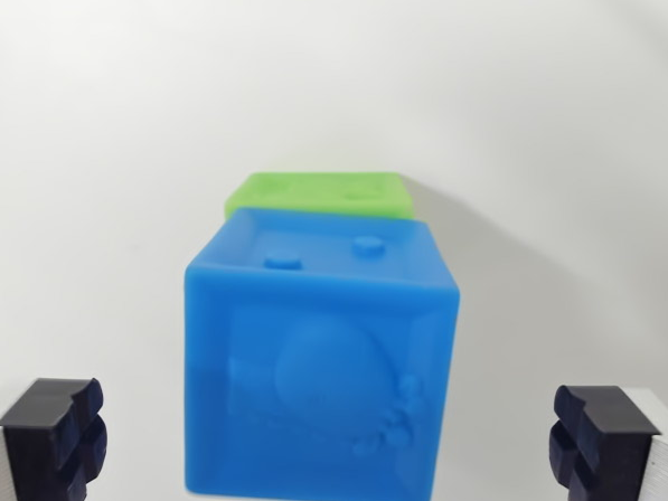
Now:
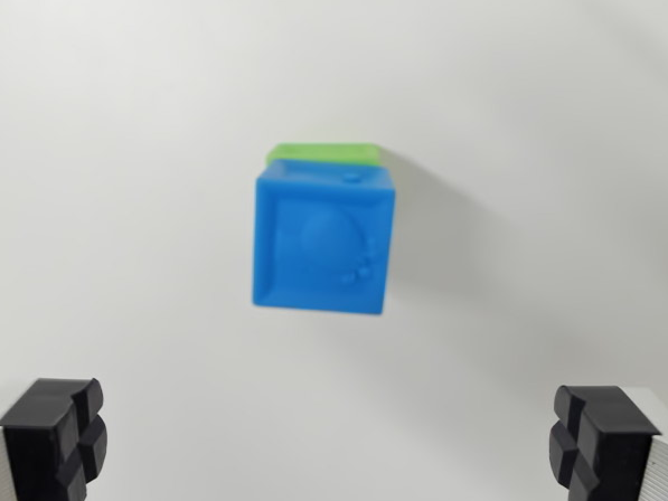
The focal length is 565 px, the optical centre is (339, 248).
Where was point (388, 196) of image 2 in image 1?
[446, 298]
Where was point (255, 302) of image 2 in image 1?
[190, 488]
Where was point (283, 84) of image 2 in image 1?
[258, 83]
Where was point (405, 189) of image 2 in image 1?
[445, 242]
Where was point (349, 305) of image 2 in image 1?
[368, 497]
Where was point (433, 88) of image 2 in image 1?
[491, 90]
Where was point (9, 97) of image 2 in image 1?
out of view
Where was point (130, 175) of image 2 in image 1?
[27, 221]
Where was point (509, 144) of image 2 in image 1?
[606, 175]
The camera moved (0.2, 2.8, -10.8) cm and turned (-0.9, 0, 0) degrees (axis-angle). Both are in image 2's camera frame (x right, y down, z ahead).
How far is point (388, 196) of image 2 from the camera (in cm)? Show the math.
Match in image 1: (446, 298)
Lens distortion: small
Without the rotation = (446, 298) rotated by (0.9, 0, 0) degrees = (446, 289)
Parallax in y = 289 - 196 = 93 px
Pixels from centre = 289 - 248 = 41 px
Depth = (focal length · move down - pixels from centre · move ahead) / parallax = (565 · 2.8 - 41 · (-10.8)) / 93 = (1582 - (-442.8)) / 93 = 2024.8 / 93 = 21.8 cm
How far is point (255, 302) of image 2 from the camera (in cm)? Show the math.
Match in image 1: (190, 488)
Lens distortion: small
Without the rotation = (190, 488) rotated by (0.9, 0, 0) degrees = (191, 478)
Parallax in y = 478 - 302 = 176 px
Pixels from centre = 478 - 248 = 230 px
Depth = (focal length · move down - pixels from centre · move ahead) / parallax = (565 · 2.8 - 230 · (-10.8)) / 176 = (1582 - (-2484)) / 176 = 4066 / 176 = 23.1 cm
